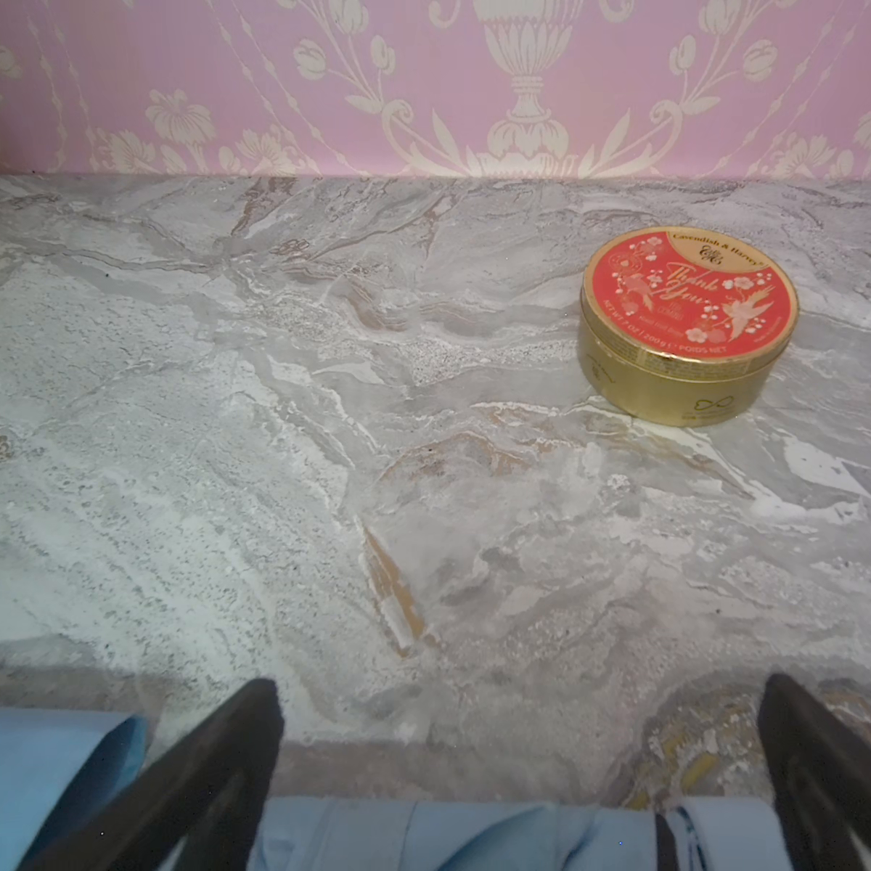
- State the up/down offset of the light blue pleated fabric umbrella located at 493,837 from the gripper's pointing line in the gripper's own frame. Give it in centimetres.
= 3.6 down
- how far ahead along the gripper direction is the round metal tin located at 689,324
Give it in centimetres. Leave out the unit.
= 14.8
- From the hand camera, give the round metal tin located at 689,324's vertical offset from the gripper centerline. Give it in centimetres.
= 3.0 up
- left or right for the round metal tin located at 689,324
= right
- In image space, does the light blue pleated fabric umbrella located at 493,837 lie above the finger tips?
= no
